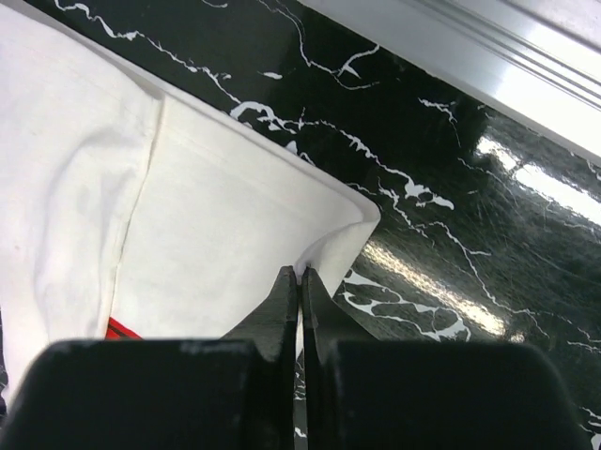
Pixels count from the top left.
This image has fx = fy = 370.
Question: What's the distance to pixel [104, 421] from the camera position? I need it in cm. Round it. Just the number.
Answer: 3

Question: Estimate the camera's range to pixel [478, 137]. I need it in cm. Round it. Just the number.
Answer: 17

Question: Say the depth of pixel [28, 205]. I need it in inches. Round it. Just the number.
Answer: 12

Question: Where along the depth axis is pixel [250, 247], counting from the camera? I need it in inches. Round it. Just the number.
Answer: 10

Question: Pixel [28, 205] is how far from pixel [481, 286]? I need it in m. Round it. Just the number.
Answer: 0.35

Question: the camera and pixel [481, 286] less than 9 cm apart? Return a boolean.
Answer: false

